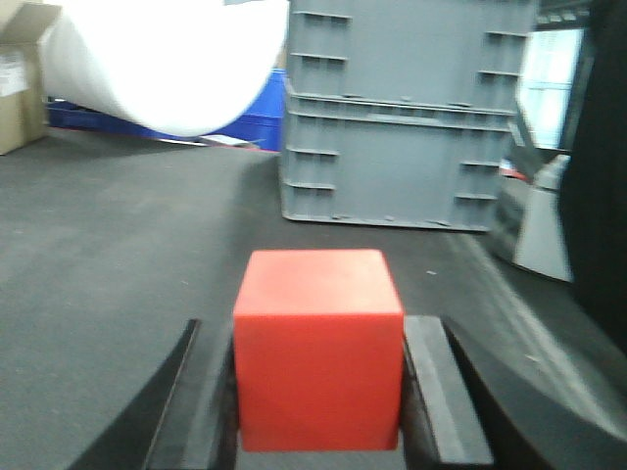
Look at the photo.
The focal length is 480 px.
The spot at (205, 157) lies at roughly 135 centimeters from the camera.
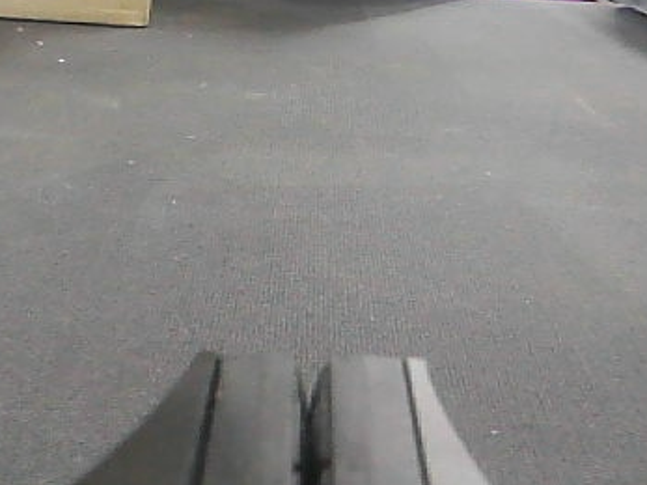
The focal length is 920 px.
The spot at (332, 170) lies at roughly 61 centimeters from the camera.
